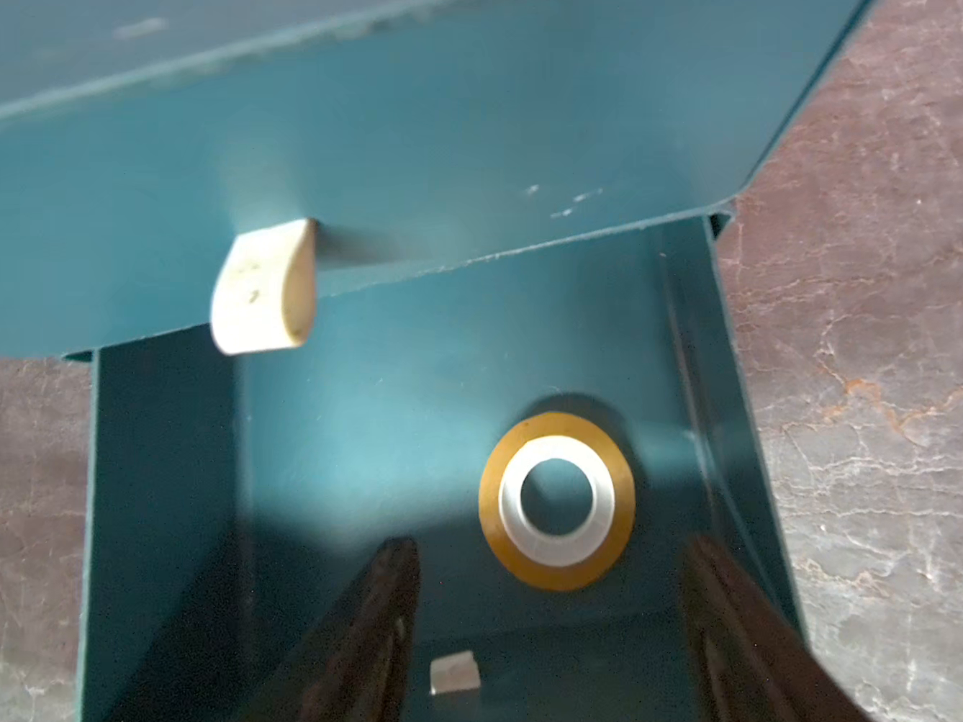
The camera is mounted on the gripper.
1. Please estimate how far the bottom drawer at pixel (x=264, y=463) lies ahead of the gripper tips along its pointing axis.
0.077m.
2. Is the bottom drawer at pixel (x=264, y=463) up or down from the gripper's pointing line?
Down.
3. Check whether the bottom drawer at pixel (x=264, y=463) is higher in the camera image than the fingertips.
Yes.
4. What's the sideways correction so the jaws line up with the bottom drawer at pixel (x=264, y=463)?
Left 0.109m.
